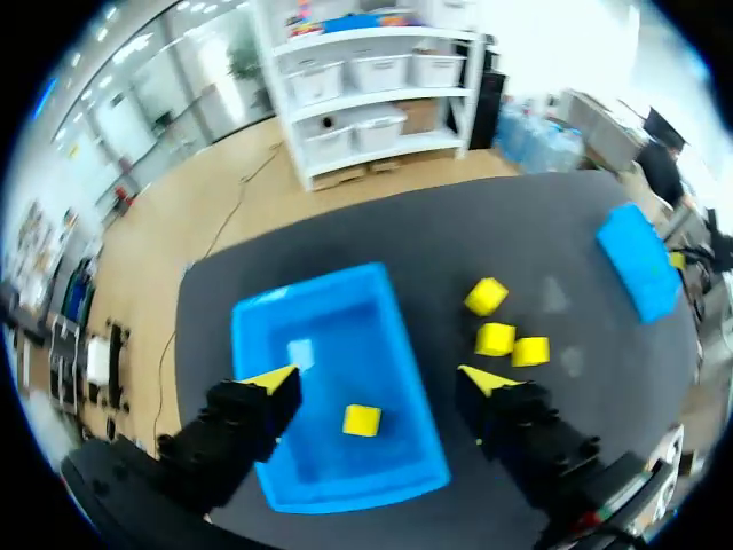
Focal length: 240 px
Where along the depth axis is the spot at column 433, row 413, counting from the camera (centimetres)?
Its depth is about 23.6 centimetres.
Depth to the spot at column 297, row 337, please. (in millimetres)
Estimated at 282 millimetres.
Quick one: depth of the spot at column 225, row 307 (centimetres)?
It's 30.8 centimetres away.
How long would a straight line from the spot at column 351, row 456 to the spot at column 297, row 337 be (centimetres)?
Roughly 15.8 centimetres in a straight line.
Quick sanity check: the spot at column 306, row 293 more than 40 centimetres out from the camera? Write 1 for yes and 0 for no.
0
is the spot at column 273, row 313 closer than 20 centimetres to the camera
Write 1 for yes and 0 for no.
0
